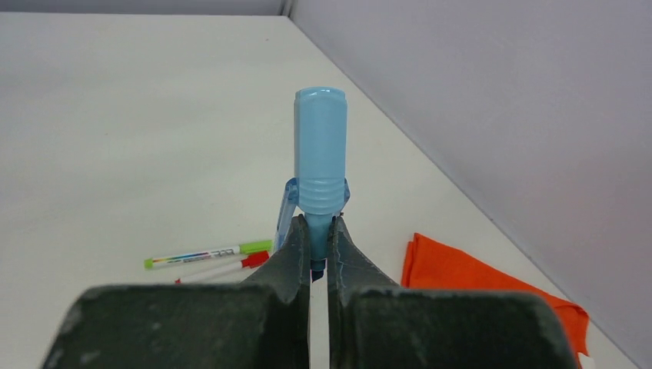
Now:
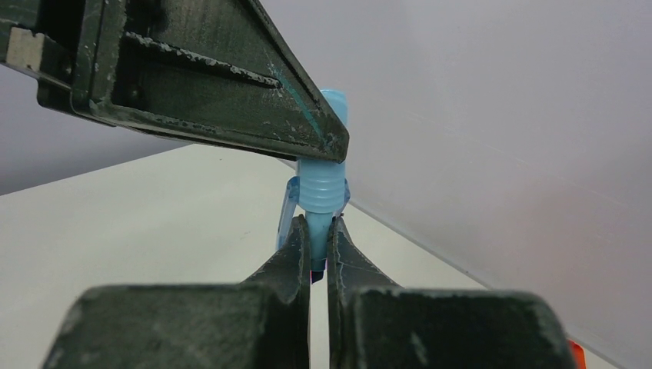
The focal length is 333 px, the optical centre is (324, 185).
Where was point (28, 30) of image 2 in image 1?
out of view
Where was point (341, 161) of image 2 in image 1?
moved
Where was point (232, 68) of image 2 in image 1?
out of view
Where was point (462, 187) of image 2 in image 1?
[522, 131]
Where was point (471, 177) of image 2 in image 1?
[537, 121]
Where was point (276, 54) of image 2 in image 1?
moved
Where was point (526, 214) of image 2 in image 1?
[583, 175]
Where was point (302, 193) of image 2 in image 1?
moved
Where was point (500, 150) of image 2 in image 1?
[585, 97]
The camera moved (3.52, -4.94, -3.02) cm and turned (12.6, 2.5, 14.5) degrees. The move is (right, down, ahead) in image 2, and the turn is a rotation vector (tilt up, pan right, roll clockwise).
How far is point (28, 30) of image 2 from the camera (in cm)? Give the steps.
In image 1: out of view, so can't triangulate
Depth ≈ 8.0 cm
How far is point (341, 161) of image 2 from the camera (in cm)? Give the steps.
In image 1: it moved, so can't triangulate
Depth ≈ 12.8 cm
